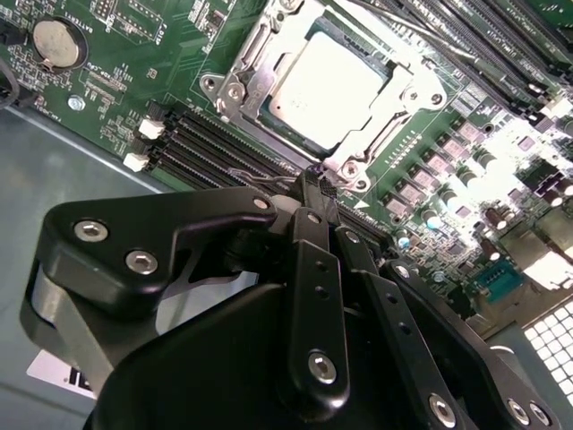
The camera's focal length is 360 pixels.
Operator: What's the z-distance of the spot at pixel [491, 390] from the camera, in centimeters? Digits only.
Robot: 8.2
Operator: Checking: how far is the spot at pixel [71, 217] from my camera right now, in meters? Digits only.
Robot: 0.074
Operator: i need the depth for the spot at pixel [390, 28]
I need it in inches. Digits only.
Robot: 6.1
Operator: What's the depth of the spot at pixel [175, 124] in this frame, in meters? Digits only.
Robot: 0.168
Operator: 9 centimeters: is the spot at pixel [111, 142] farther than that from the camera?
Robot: yes
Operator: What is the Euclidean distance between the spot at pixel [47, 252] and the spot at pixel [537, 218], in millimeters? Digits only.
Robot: 231
